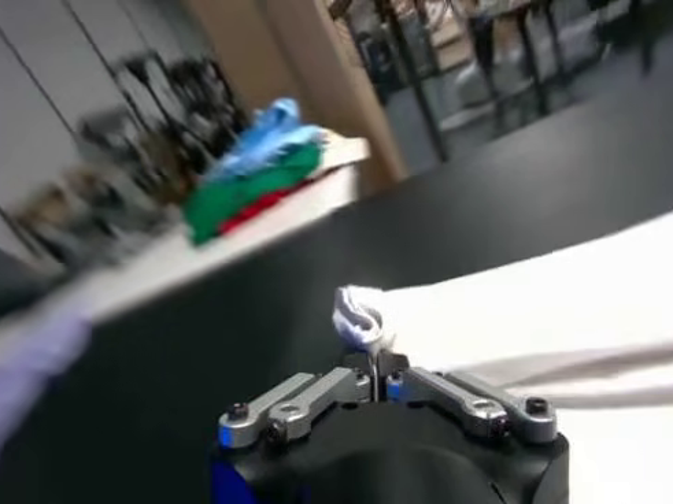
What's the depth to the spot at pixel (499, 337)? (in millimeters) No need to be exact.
Around 269 millimetres.
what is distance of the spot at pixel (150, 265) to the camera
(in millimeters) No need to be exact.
The depth is 848 millimetres.
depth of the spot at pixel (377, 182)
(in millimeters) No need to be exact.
1102 millimetres from the camera.
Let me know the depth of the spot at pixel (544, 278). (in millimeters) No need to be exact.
The camera is 282 millimetres from the spot at pixel (544, 278).
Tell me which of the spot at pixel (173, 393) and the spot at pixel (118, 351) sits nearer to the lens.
The spot at pixel (173, 393).
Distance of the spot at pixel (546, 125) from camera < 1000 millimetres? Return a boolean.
True
